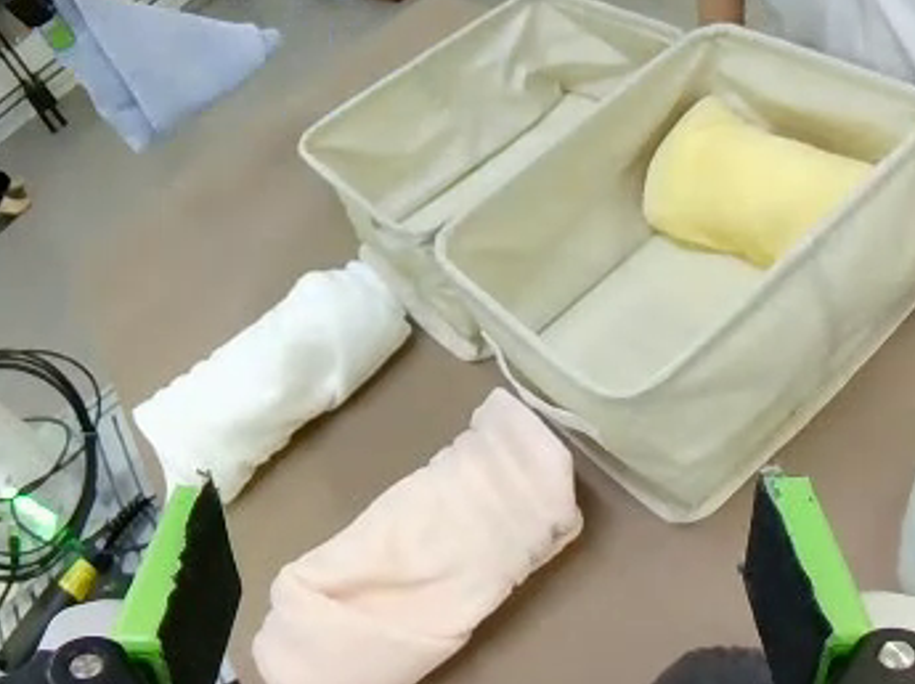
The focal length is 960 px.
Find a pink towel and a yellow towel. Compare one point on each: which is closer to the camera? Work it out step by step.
Pink towel: at (388, 595), depth ≈ 53.5 cm
Yellow towel: at (738, 189), depth ≈ 64.2 cm
Compare the depths: 53.5 < 64.2
Closer: pink towel
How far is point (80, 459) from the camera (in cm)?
101.1
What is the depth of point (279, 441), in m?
0.722
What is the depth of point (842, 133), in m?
0.631
